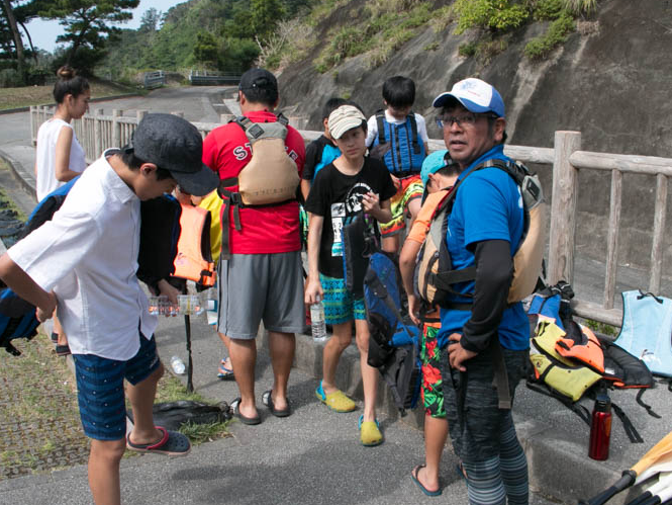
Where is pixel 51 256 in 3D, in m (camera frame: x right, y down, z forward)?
(-1.00, 0.01, 2.58)

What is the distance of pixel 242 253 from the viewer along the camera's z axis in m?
4.30

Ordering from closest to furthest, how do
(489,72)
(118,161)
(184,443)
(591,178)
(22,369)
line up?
1. (118,161)
2. (184,443)
3. (22,369)
4. (591,178)
5. (489,72)

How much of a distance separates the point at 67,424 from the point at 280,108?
55.9 ft

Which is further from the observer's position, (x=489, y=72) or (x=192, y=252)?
(x=489, y=72)

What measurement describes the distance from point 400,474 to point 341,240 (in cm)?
132

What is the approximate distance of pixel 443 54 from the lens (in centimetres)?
1580

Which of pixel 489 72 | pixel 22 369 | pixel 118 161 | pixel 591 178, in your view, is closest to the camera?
pixel 118 161

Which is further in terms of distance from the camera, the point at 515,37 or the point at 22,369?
the point at 515,37

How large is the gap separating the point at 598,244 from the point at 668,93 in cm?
269

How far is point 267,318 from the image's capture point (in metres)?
4.50

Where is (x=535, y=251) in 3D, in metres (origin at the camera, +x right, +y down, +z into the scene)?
(0.72, 0.00, 2.65)

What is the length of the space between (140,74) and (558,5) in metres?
40.4

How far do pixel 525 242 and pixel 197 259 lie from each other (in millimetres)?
2338

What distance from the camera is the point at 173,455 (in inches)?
156

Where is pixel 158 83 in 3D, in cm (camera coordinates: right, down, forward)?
(-1153, -1095, 4731)

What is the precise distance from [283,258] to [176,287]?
0.96 meters

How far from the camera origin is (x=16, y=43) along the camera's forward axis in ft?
141

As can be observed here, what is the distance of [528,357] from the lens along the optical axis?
2911 millimetres

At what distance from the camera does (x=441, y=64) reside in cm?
1553

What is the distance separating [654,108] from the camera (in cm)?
1134

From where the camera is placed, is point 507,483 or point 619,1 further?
point 619,1

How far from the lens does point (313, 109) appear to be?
63.4 feet
